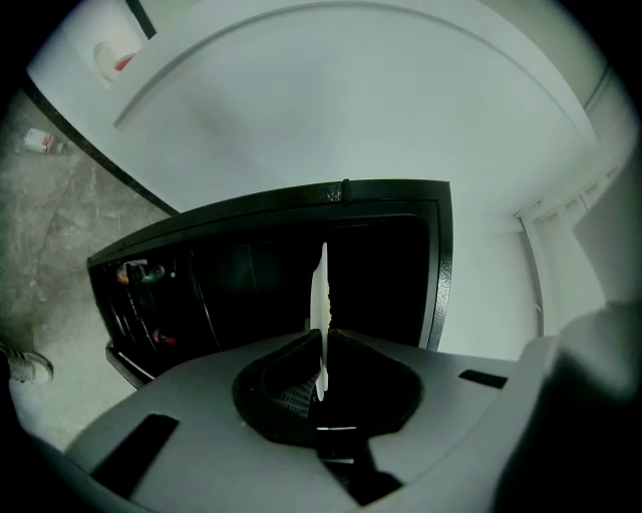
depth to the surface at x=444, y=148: 40.8 centimeters
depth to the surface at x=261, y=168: 49.8 centimeters
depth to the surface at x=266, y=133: 38.8 centimeters
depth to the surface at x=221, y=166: 45.9 centimeters
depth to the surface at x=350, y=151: 46.6 centimeters
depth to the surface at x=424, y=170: 52.6 centimeters
